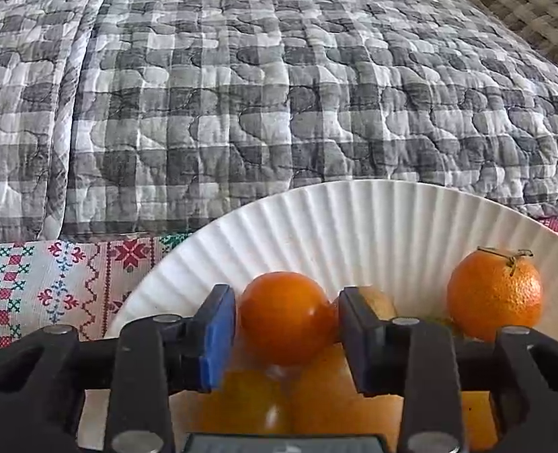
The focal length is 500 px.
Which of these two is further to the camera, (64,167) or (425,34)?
(425,34)

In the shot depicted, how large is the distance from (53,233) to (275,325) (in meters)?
0.13

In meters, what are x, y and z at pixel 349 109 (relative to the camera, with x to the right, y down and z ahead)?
(0.036, -0.059, 0.248)

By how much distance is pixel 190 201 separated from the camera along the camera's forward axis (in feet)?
0.77

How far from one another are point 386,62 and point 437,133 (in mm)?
53

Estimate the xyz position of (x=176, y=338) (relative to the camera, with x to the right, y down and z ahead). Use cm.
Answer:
(-2.2, 2.5, 10.6)

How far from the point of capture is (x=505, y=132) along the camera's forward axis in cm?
24.9

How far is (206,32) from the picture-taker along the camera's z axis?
27.5cm

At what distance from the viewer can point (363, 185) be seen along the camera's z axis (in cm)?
21.6

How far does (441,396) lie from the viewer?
0.245ft

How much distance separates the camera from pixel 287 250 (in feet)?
0.65

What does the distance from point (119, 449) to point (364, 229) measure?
0.16m

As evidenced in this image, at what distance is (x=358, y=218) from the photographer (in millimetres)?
210

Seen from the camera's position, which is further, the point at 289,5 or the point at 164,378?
the point at 289,5

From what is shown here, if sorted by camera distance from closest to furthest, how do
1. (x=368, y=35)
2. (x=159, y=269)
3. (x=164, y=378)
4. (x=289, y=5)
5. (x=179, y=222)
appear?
(x=164, y=378) → (x=159, y=269) → (x=179, y=222) → (x=368, y=35) → (x=289, y=5)

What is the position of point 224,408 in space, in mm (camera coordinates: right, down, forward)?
(-16, 55, 144)

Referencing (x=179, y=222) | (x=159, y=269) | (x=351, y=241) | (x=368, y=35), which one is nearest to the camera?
(x=159, y=269)

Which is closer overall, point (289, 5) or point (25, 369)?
point (25, 369)

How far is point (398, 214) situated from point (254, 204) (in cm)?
6.2

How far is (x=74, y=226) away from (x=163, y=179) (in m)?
0.05

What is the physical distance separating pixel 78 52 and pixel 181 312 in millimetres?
159

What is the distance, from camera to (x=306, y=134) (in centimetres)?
24.3

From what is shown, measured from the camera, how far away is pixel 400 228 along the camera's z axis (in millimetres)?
210
